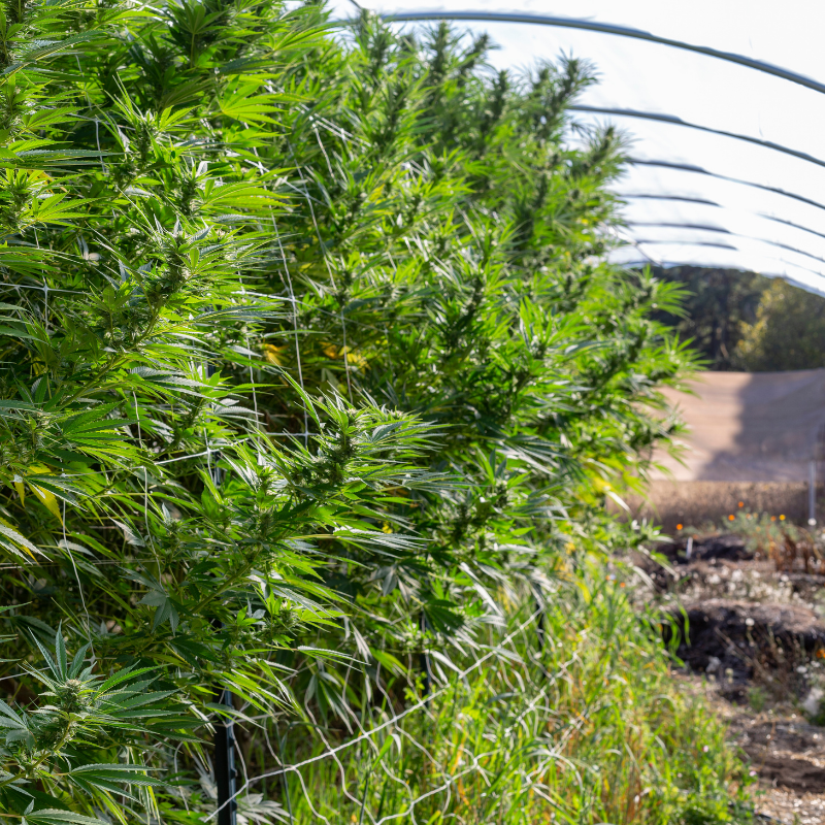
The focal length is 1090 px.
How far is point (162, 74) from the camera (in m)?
3.967
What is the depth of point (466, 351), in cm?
429.0
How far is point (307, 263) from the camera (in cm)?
431.7
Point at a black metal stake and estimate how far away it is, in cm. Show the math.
Location: (425, 660)
Endpoints: (422, 611), (427, 695)
Span in pixels = √((427 − 422)² + (695 − 611)²) = 84 px
True span ≈ 36.6 cm
Distance = focal length × true span ÷ span in pixels = 1090 × 36.6 ÷ 84 = 474.9 cm
